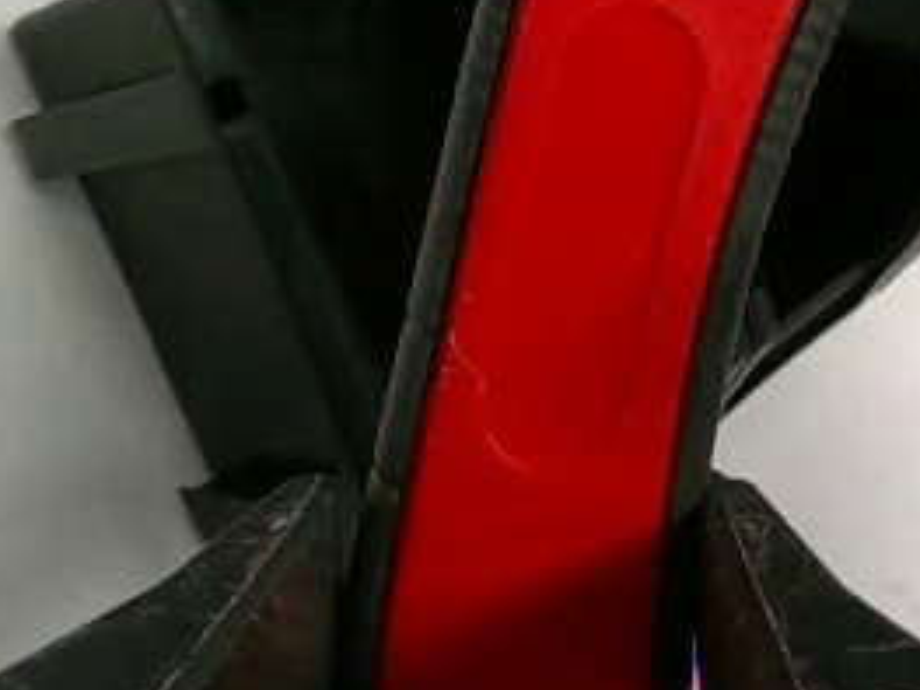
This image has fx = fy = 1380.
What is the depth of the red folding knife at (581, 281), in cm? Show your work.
Real size ≈ 2.9 cm
Edges: (422, 254), (739, 309)
Apparent size = √((739 − 422)² + (309 − 254)²) = 322 px
Distance from the camera = focal length × real size / apparent size = 1380 × 2.9 / 322 = 12.4 cm
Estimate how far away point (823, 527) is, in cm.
49.9
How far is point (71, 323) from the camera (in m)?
0.300
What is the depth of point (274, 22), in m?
0.336
